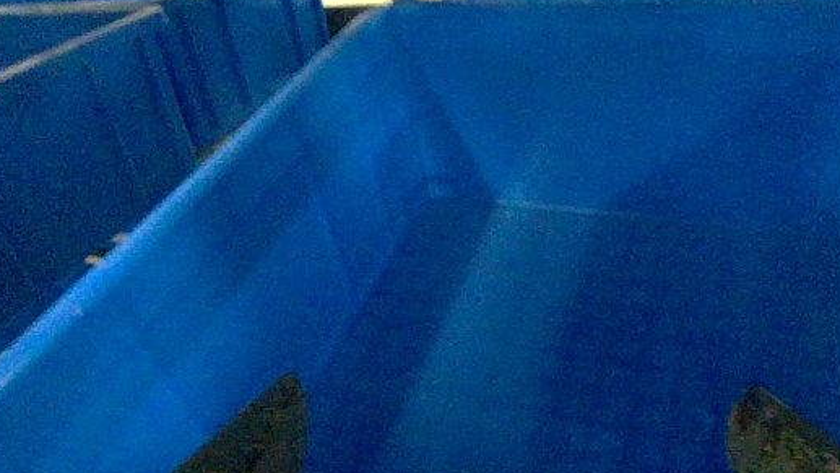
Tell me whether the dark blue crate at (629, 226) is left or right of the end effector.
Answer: Right.
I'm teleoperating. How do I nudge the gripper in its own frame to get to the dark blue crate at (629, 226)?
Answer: Right by 112mm, down by 153mm, forward by 346mm.
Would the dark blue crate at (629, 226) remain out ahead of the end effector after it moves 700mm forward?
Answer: No.
